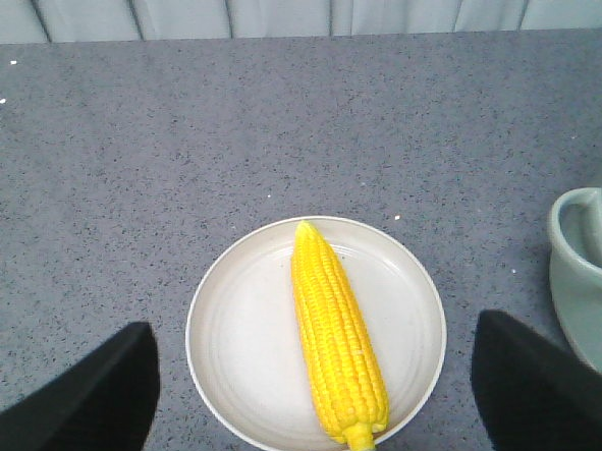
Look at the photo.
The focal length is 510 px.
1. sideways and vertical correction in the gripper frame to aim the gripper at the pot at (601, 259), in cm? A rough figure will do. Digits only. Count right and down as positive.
[18, 6]
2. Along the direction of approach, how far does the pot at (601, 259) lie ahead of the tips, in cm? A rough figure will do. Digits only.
18
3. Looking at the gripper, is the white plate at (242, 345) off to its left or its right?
left
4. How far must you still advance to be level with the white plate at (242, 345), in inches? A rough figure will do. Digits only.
9
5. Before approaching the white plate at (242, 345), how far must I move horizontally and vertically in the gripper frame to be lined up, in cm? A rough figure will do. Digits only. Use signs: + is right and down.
[-5, 16]
